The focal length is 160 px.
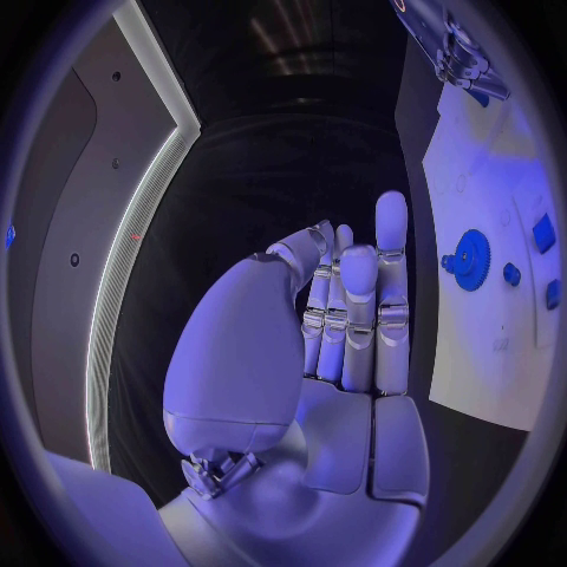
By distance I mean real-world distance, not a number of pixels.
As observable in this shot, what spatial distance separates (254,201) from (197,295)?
0.47 metres

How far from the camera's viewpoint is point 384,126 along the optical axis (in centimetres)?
67.7

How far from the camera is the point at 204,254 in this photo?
770 mm

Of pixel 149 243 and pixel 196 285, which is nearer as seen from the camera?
pixel 196 285

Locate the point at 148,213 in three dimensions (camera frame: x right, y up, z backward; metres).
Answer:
(-1.087, 0.449, -0.955)

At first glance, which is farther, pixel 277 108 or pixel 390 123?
pixel 277 108

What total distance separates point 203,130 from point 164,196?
64.1 cm

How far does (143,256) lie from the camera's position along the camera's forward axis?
90.4 centimetres

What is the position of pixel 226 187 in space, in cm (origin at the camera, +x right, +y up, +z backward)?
(-35.1, 45.6, -85.0)

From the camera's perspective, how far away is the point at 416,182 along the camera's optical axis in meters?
0.26

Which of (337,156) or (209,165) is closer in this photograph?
(337,156)

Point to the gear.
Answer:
[470, 259]

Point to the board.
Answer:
[495,354]

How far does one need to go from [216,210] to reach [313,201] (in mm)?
530

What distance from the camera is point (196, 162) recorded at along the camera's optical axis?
40.65 inches

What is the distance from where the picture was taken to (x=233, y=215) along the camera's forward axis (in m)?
0.78

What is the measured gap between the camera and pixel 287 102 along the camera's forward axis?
0.85m

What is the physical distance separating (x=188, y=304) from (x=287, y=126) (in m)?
1.01

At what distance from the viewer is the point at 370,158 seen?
0.65 m
